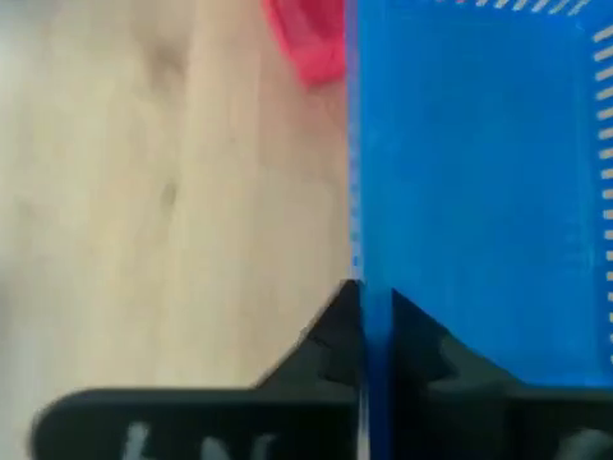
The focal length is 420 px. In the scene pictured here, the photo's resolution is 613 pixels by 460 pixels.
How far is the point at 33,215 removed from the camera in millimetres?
254

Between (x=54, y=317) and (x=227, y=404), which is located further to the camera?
(x=54, y=317)

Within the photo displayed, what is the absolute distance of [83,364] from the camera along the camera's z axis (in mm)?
237

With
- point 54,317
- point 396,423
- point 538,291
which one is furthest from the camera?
point 54,317

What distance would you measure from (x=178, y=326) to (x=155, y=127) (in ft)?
0.410

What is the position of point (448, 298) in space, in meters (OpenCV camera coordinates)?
(0.060, 0.029, 0.174)

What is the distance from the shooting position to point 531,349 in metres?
0.176

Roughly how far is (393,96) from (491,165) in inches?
2.09

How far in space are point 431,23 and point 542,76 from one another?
0.188 ft

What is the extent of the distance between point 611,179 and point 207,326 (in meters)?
0.216

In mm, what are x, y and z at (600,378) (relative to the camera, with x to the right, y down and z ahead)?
(128, 65, 177)

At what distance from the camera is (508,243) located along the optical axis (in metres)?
0.180

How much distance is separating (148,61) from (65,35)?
0.200ft

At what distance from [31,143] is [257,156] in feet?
0.472

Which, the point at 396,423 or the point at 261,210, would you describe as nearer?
the point at 396,423

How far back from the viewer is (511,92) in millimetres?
186

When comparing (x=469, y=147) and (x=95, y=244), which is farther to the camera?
(x=95, y=244)

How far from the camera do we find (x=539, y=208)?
18.3cm

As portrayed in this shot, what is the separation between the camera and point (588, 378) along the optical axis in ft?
0.581

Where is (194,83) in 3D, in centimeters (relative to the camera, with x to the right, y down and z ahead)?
(-7.2, -9.5, 26.8)

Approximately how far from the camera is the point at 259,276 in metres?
0.245

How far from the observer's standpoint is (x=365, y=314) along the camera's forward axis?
8.0cm

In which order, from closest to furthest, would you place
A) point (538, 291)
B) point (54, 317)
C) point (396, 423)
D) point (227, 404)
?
point (227, 404)
point (396, 423)
point (538, 291)
point (54, 317)
